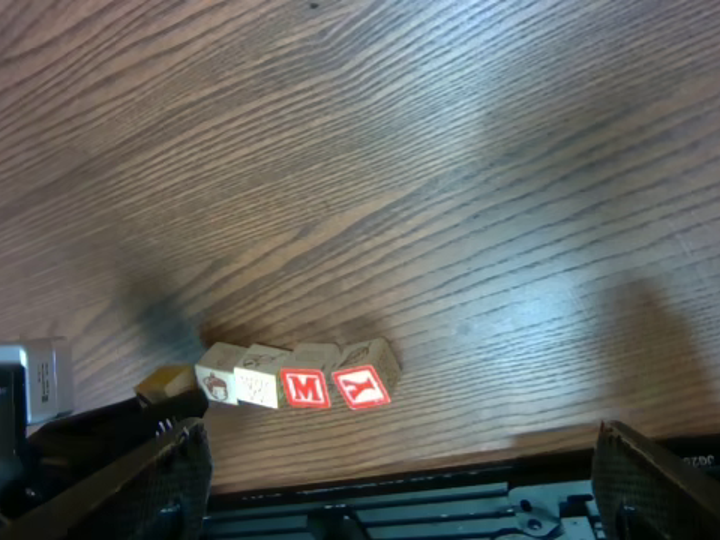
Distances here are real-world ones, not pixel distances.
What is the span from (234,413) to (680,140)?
0.356m

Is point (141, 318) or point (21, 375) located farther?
point (141, 318)

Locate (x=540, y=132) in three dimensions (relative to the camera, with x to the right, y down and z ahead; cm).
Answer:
(8.9, -6.8, 23.3)

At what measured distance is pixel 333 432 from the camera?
1.229 feet

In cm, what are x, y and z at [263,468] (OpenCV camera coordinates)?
(-8.1, 16.9, 42.1)

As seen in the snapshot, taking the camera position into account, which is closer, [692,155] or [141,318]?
[692,155]

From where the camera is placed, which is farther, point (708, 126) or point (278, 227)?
point (278, 227)

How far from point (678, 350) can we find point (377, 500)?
23.7 cm

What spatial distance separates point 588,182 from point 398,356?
0.526ft

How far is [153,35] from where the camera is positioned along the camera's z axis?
276mm

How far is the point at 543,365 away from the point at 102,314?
1.077ft

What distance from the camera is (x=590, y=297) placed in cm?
26.3

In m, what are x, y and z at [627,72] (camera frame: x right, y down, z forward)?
(0.121, -0.089, 0.210)

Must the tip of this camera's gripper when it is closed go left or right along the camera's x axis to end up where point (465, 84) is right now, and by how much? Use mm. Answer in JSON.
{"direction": "right", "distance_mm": 45}

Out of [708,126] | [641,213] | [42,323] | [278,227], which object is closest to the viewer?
[708,126]

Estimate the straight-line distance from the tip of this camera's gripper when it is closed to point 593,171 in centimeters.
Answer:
19.5

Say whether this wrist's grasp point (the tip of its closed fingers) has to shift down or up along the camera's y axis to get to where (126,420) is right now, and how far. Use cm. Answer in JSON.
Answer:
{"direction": "down", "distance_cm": 5.3}

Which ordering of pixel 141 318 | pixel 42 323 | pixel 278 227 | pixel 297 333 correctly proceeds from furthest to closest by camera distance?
pixel 42 323
pixel 141 318
pixel 297 333
pixel 278 227

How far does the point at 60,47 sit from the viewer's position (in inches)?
11.74

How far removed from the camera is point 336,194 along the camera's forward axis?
28.4cm

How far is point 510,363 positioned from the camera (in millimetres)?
298

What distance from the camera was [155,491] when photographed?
0.255 ft

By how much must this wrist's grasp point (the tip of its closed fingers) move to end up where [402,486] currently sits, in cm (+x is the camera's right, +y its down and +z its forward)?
(2.5, 12.8, 26.8)

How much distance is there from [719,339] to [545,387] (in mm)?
100

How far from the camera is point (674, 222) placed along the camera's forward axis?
23.1cm

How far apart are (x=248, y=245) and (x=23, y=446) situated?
155 millimetres

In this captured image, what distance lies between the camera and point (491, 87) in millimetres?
232
